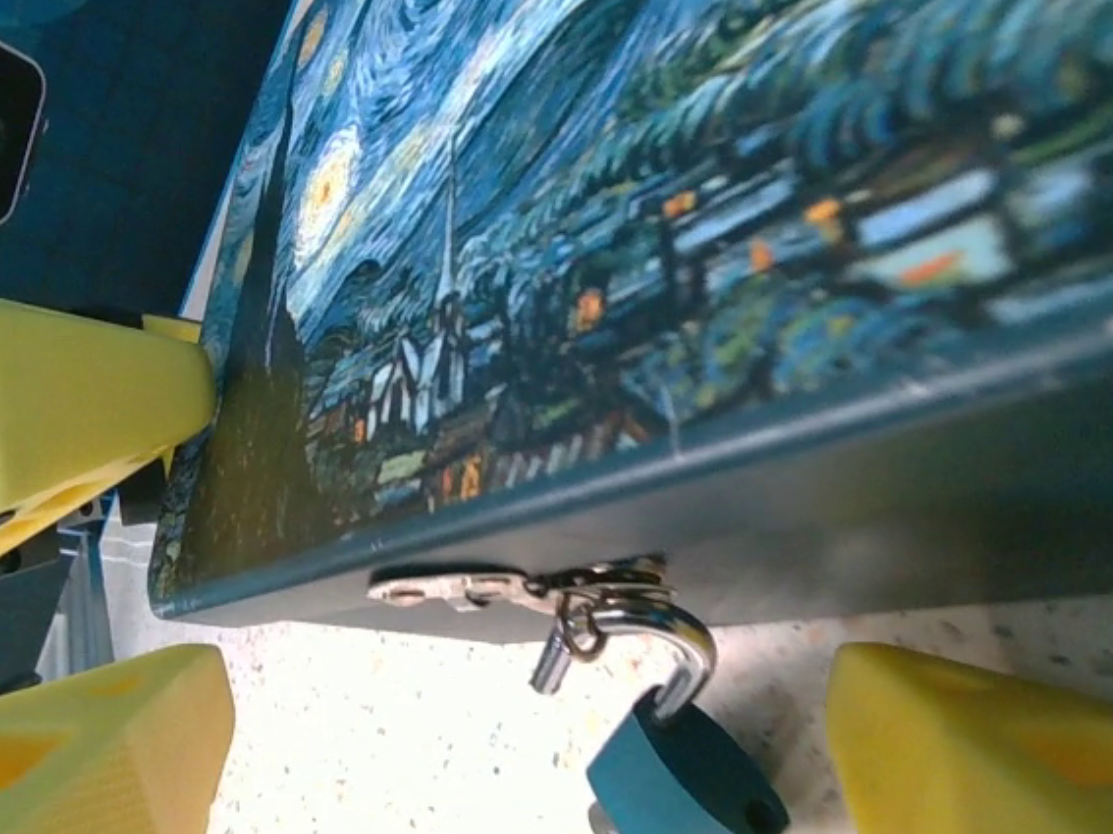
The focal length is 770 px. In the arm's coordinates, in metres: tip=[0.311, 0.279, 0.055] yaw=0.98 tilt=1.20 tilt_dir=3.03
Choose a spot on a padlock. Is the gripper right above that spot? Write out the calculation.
Padlock: at (686, 789)
Where the gripper would land: (666, 701)
Error right in the image ≈ 0.002 m
Error up in the image ≈ -0.011 m
Image right, in the arm's axes = (cos(yaw), sin(yaw)) = (cos(0.98), sin(0.98)) = (0.557, 0.830)
Image up, in the arm's axes = (-sin(yaw), cos(yaw)) = (-0.830, 0.557)
Move = error right × image right + error up × image up = 0.002 × (0.557, 0.830) + (-0.011) × (-0.830, 0.557) = (0.010, -0.004) m
Target = tip + move = (0.311, 0.279) + (0.010, -0.004) = (0.321, 0.275) m
Distance to move = √(0.010² + (-0.004)²) = 0.011 m
Lined up (within 0.02 m)? 0.011 < 0.02, so yes
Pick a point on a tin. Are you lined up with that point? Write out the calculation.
Tin: at (672, 214)
Where the gripper would land: (666, 701)
Error right in the image ≈ 0.052 m
Error up in the image ≈ 0.022 m
Image right, in the arm's axes = (cos(yaw), sin(yaw)) = (cos(0.98), sin(0.98)) = (0.557, 0.830)
Image up, in the arm's axes = (-sin(yaw), cos(yaw)) = (-0.830, 0.557)
Move = error right × image right + error up × image up = 0.052 × (0.557, 0.830) + 0.022 × (-0.830, 0.557) = (0.011, 0.055) m
Target = tip + move = (0.311, 0.279) + (0.011, 0.055) = (0.322, 0.334) m
Distance to move = √(0.011² + 0.055²) = 0.056 m
Lined up (within 0.02 m)? 0.056 ≥ 0.02, so no
